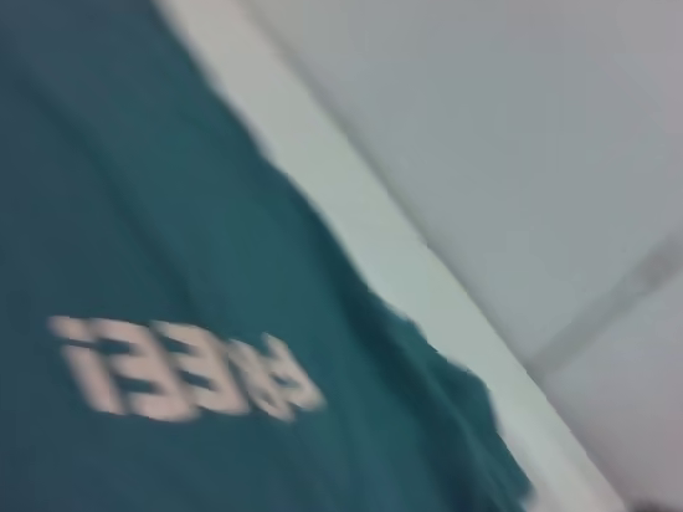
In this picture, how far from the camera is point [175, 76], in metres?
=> Around 0.669 metres.
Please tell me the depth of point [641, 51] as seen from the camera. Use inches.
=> Maybe 33.4 inches.
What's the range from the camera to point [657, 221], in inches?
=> Depth: 32.7 inches.
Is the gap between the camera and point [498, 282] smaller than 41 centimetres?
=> Nope.
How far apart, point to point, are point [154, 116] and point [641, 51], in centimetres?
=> Roughly 55.7 centimetres in a straight line.
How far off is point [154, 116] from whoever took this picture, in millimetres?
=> Maybe 575 millimetres.
